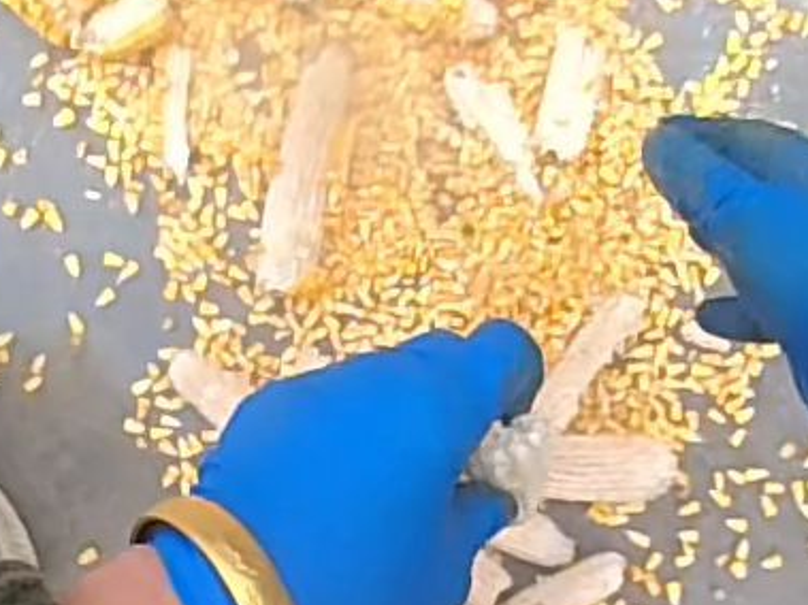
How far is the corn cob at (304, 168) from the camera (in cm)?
70.6
